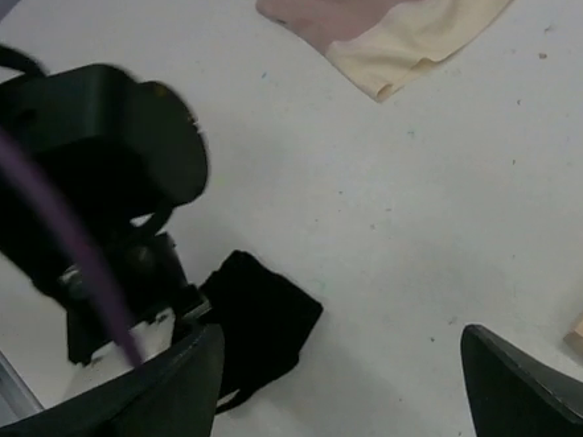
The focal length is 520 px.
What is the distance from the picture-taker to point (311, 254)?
422 millimetres

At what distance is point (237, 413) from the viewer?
396 millimetres

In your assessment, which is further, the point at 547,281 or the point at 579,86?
the point at 579,86

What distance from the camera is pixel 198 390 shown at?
12.0cm

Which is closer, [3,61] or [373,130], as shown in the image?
[3,61]

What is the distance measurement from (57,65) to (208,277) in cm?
33.2

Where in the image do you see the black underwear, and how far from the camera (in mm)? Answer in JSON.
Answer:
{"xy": [259, 321], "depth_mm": 412}

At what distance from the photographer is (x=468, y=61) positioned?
43.6 centimetres

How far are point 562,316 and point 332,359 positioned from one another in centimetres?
16.8

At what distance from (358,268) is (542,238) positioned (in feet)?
0.457

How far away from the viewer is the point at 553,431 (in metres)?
0.077

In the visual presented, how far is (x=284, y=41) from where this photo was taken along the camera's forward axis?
1.676ft

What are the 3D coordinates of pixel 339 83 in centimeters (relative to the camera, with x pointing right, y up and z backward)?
(4.4, 12.1, -47.2)

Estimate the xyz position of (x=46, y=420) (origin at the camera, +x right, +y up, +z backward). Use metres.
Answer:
(-0.037, -0.031, -0.082)

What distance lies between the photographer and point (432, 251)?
1.275ft

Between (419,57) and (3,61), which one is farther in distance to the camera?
(419,57)

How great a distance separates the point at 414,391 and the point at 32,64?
302 mm

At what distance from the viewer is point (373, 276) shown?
0.398 m
